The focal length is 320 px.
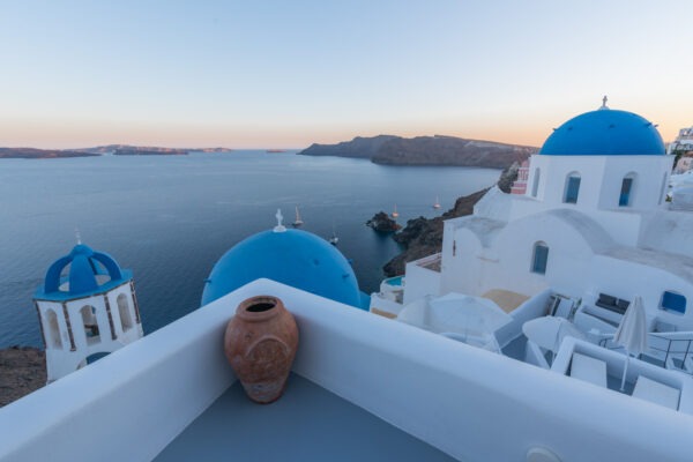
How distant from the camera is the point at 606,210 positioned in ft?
34.0

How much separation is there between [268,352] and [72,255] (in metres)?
8.74

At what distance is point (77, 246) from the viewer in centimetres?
834

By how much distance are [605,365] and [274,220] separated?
43.2 m

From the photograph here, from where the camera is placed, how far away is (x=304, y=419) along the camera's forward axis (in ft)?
7.68

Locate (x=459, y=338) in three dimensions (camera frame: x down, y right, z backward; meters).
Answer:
(2.41, 2.52, -7.12)

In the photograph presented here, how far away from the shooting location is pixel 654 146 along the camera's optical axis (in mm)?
10289

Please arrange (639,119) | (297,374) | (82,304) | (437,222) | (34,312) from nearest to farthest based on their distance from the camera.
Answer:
(297,374) → (82,304) → (639,119) → (34,312) → (437,222)

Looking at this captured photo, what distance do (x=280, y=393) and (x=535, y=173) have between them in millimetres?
13041

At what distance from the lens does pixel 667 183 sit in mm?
10836

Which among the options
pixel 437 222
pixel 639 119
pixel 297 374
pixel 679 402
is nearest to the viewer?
pixel 297 374

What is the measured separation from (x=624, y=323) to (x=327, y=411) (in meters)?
4.45

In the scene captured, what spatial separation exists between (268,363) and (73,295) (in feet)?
28.4

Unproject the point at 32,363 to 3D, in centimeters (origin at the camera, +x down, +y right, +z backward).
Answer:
(814, -1930, -1959)

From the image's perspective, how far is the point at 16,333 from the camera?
2189cm

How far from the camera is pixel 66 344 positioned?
8625mm

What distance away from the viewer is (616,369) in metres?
5.20

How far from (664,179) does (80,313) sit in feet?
59.8

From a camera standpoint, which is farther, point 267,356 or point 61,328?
point 61,328

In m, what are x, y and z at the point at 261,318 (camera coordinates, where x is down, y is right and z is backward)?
(0.65, -0.63, -2.36)

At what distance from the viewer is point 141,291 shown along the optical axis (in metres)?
25.7

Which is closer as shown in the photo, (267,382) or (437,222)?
(267,382)

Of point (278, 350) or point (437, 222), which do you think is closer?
point (278, 350)
